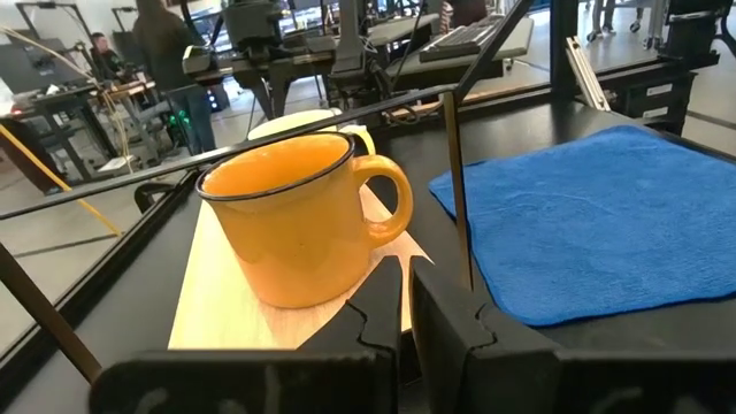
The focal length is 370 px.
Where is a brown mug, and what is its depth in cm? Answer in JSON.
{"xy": [301, 219], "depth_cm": 22.4}
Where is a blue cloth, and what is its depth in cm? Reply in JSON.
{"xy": [587, 213], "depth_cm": 35.4}
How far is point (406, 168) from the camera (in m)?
0.541
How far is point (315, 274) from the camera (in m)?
0.245
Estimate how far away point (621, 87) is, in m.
0.671
